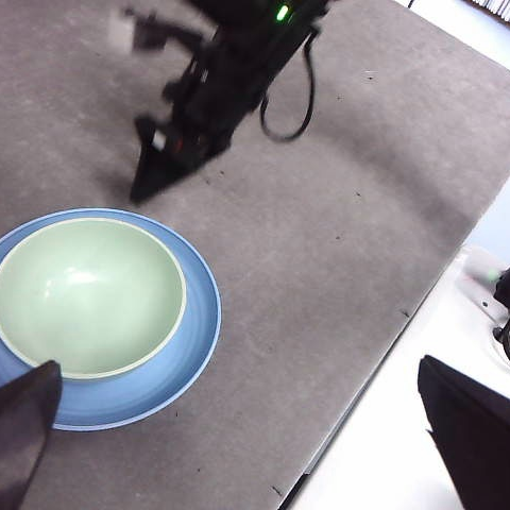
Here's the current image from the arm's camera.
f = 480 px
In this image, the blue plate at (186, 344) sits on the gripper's left.
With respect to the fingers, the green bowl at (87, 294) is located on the left.
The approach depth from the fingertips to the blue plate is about 199mm.
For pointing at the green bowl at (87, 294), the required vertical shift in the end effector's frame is down.
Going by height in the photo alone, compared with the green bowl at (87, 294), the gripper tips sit lower.
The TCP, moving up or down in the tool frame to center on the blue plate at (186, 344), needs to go 112mm down.
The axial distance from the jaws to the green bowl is 231mm.
